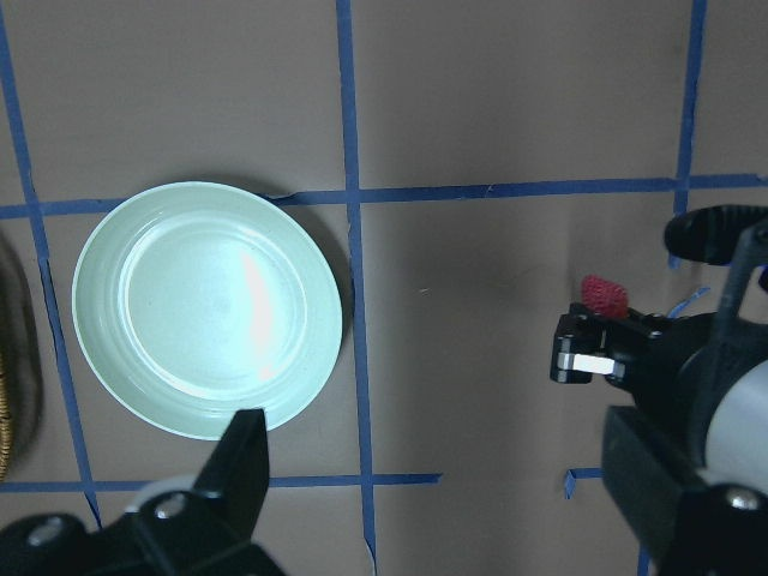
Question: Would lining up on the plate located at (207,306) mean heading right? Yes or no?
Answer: no

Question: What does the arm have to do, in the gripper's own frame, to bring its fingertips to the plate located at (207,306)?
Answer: 159 mm to the left / 32 mm down / 262 mm forward

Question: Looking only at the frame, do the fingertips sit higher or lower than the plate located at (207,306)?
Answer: lower

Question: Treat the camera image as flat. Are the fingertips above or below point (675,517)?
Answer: above

